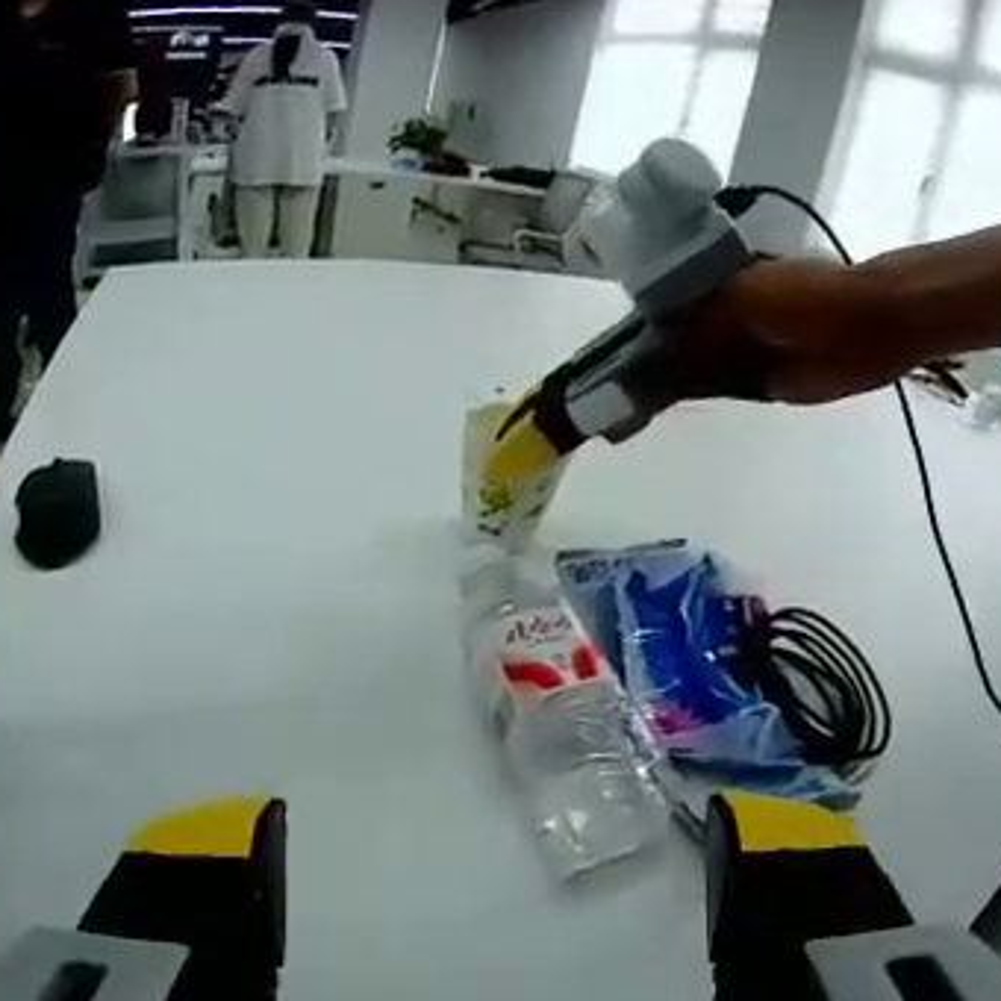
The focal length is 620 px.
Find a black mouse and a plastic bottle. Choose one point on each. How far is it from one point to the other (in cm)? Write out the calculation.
Black mouse: pixel (60, 519), depth ~ 31.4 cm
Plastic bottle: pixel (578, 749), depth ~ 26.0 cm
Gap in the image plane ~ 32.1 cm
Depth gap = 31.4 - 26.0 = 5.4 cm
Straight-line distance = sqrt(gap in the image plane**2 + depth gap**2) = sqrt(32.1**2 + 5.4**2) = 32.6 cm
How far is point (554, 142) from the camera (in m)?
4.206
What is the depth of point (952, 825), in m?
0.272
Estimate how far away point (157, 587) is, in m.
0.322
